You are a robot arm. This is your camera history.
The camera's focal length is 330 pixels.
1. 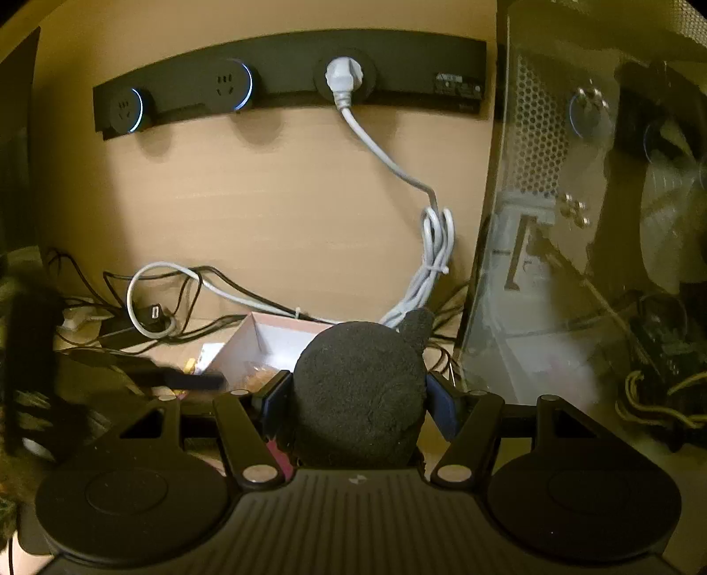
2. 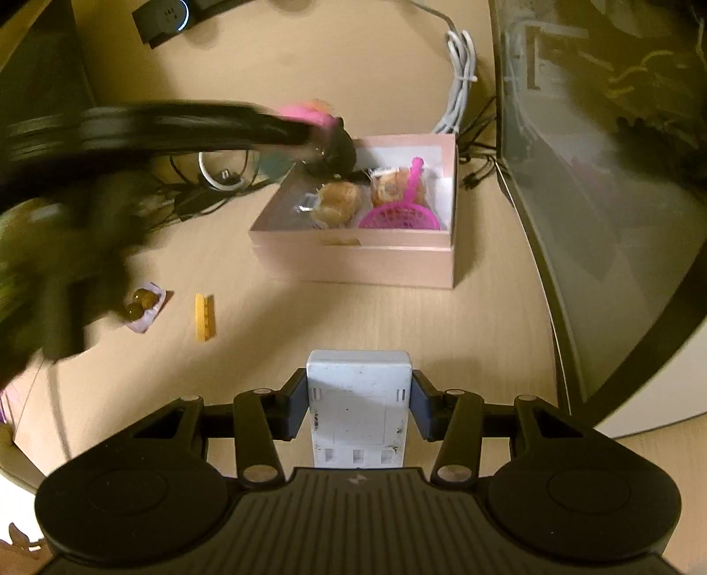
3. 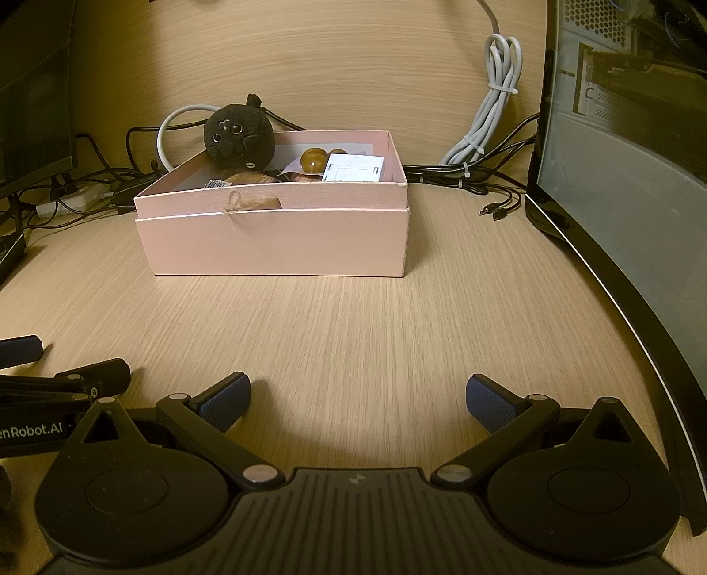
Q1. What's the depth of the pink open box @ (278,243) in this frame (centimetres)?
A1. 22.5

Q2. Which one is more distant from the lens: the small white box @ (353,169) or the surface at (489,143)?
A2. surface at (489,143)

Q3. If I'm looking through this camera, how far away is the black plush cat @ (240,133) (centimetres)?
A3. 31.2

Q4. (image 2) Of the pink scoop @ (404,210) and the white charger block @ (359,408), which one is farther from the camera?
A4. pink scoop

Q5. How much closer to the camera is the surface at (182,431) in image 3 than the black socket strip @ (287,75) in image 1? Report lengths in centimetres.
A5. 21.3

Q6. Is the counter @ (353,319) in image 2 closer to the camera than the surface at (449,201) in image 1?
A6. Yep

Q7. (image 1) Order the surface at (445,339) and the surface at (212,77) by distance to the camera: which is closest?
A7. surface at (212,77)

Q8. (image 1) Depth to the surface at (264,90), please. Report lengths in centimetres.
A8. 28.5

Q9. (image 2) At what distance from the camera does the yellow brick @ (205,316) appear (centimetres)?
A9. 33.0

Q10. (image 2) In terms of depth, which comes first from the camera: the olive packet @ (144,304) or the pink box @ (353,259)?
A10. pink box

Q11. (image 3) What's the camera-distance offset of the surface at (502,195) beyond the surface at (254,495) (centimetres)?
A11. 33.2

